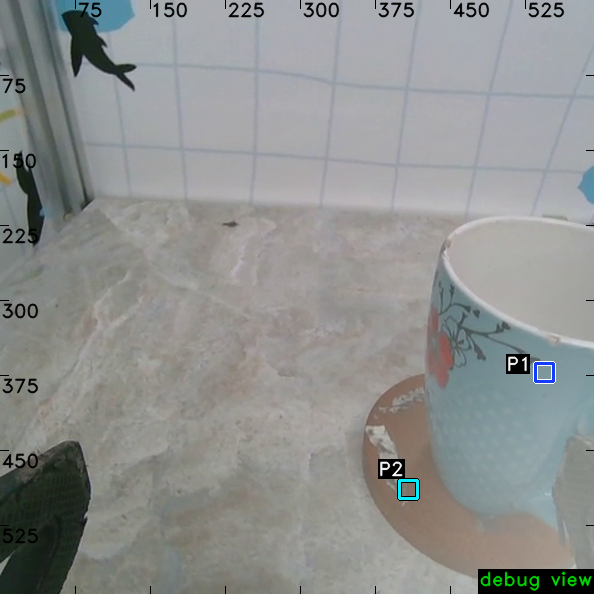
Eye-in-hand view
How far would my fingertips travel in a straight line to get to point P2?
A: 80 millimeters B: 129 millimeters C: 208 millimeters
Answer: B: 129 millimeters
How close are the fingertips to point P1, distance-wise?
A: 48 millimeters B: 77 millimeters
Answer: B: 77 millimeters
